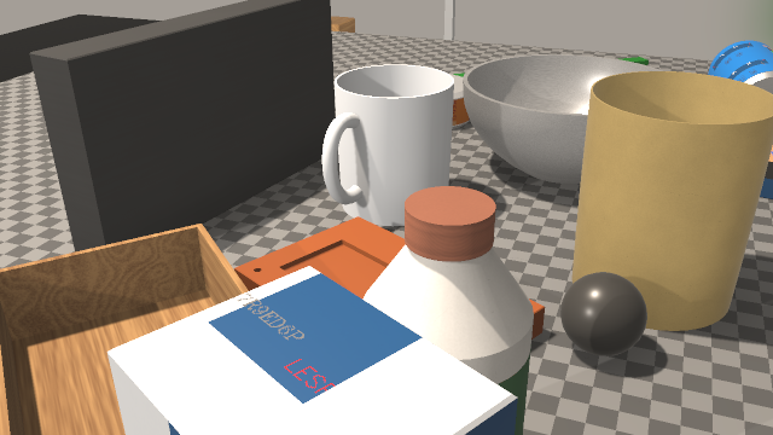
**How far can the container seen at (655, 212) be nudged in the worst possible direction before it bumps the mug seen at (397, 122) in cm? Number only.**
11

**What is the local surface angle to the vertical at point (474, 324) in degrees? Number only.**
34

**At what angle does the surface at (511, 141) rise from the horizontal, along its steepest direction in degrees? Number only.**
66

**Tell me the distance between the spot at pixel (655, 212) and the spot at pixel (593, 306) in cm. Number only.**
6

